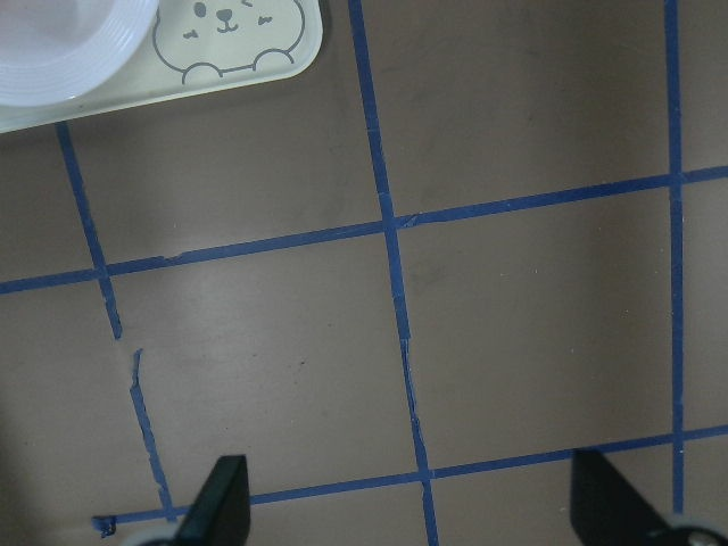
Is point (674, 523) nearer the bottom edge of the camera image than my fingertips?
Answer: Yes.
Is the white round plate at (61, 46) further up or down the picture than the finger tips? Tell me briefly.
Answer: In the picture, the white round plate at (61, 46) appears further up.
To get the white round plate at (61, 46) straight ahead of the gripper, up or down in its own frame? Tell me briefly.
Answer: The gripper should go up.
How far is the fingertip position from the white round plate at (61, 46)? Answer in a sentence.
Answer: The gap between the jaw tips and the white round plate at (61, 46) is about 40.8 cm.
